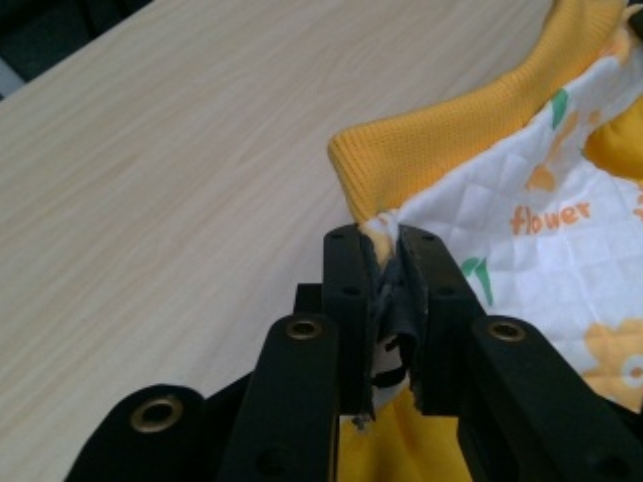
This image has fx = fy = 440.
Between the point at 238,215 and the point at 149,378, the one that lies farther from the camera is the point at 238,215.
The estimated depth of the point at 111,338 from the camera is 22.3cm.
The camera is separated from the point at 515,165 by 10.3cm.
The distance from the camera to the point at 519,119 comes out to 10.5cm.
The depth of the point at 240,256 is 23.7cm.
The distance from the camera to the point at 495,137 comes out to 10.4cm.
